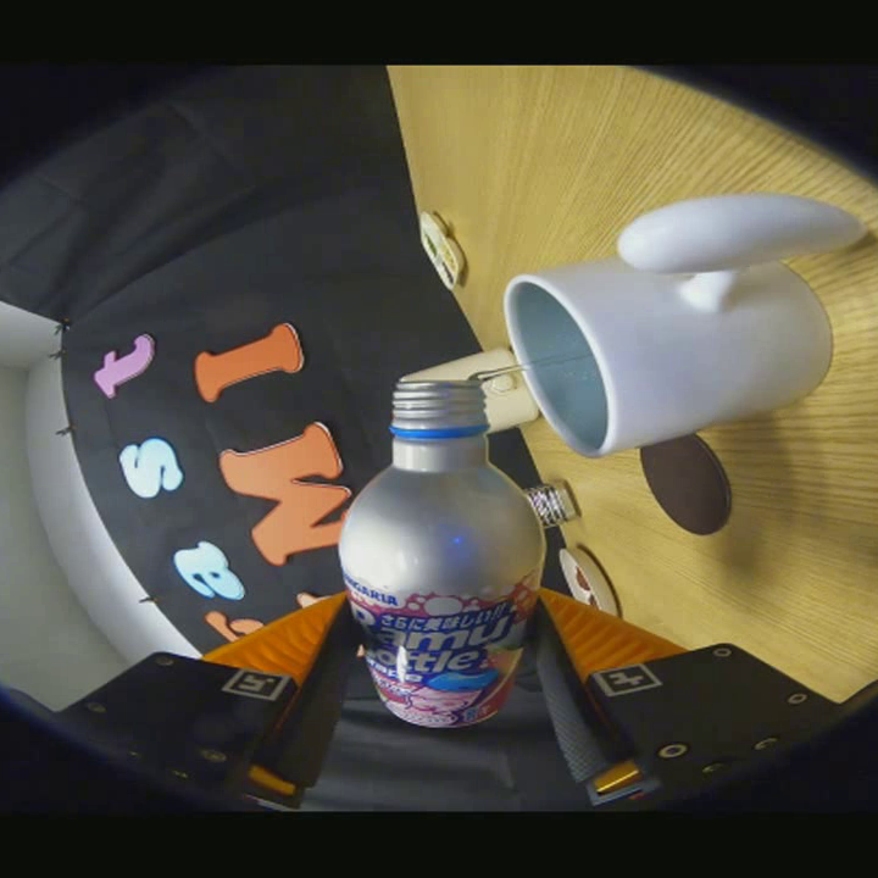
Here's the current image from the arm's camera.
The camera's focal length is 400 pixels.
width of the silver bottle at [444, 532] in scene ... 59 millimetres
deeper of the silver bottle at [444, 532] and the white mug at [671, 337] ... the silver bottle
